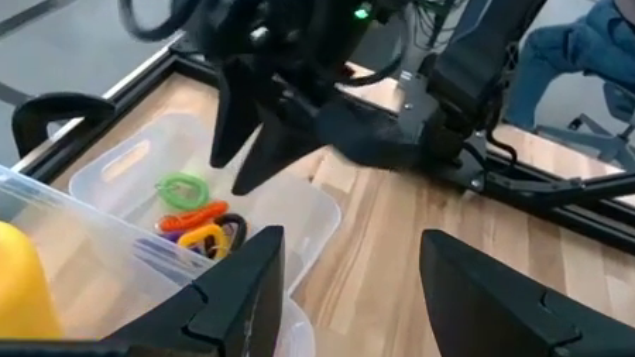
**Question:** How much is the distance from the spot at (407, 115) to the spot at (493, 6)? Answer in cm. Digits only.
**Answer:** 18.7

**Question:** What's farther from the viewpoint: the spot at (514, 260) or the spot at (407, 115)?
**Answer:** spot at (407, 115)

**Question:** camera to the spot at (242, 345) distance pls
Answer in cm. Digits only.
**Answer:** 6.6

**Question:** Ranking the spot at (493, 6) and the spot at (552, 246) by distance from the camera, which comes out farther?
**Answer:** spot at (552, 246)

**Question:** Is the spot at (208, 175) nearer the camera than the spot at (287, 61) is?
**Answer:** no

**Question:** What's the 3D distance the spot at (287, 61) to the spot at (552, 246)? Answer in cm. Digits only.
**Answer:** 44.8

**Question:** How much distance lies between the spot at (514, 260) and the spot at (242, 345), point to point? Answer in cm. Digits only.
**Answer:** 51.7

